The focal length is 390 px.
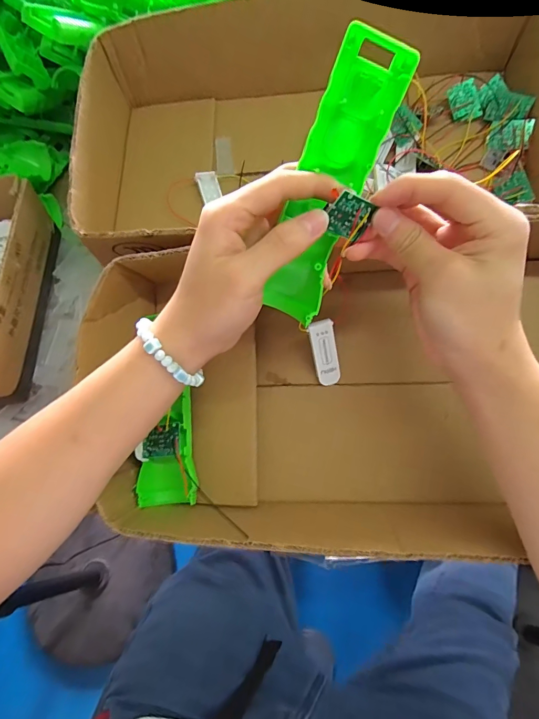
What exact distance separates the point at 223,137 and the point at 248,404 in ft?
0.950

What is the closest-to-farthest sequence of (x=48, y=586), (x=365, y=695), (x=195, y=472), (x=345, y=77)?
(x=345, y=77) < (x=195, y=472) < (x=365, y=695) < (x=48, y=586)

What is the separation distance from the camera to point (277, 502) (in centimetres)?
32.2

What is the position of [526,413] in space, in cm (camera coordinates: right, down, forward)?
(14.2, 3.0, 21.4)

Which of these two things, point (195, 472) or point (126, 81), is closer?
point (195, 472)

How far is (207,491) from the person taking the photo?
0.317 meters

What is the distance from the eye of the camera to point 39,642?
35.74 inches

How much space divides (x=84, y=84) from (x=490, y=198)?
0.361 meters

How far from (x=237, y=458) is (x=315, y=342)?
0.378 ft

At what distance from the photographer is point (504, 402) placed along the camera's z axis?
0.216 meters

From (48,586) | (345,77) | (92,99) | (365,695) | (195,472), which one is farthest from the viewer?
(48,586)

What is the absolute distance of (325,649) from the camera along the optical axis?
877mm

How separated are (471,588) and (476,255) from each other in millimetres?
692

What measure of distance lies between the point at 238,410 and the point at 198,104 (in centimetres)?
33.8

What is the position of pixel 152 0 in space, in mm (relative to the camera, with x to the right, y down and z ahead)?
(-123, -376, 405)

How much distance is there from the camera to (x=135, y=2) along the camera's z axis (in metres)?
0.406

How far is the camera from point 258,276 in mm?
213

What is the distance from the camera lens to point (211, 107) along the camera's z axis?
1.365 feet

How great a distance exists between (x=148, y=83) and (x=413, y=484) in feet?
1.563

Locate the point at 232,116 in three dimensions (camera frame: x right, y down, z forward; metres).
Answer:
(-0.039, -0.262, 0.416)

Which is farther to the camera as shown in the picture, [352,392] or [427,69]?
[427,69]

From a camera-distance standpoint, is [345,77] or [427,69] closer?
[345,77]

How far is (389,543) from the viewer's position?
0.846 ft
